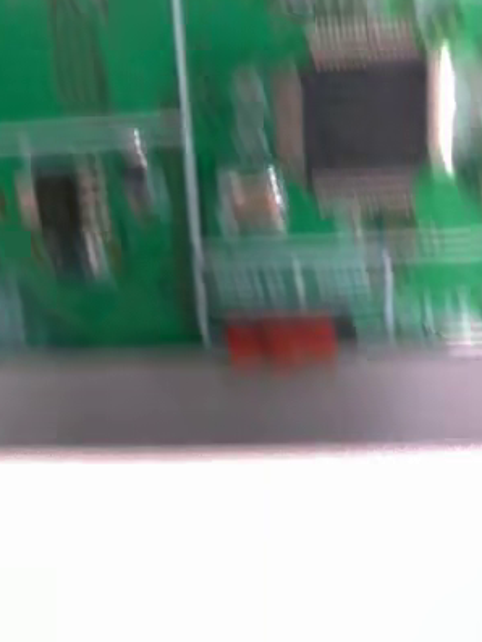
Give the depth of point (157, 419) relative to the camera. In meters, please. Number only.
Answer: 0.059
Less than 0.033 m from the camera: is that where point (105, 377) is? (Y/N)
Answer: N
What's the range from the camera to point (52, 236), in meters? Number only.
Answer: 0.054
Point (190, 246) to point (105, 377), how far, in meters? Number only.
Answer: 0.015
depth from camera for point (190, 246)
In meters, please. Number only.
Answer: 0.053
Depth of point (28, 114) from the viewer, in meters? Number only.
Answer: 0.050
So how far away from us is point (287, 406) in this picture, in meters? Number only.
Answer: 0.058
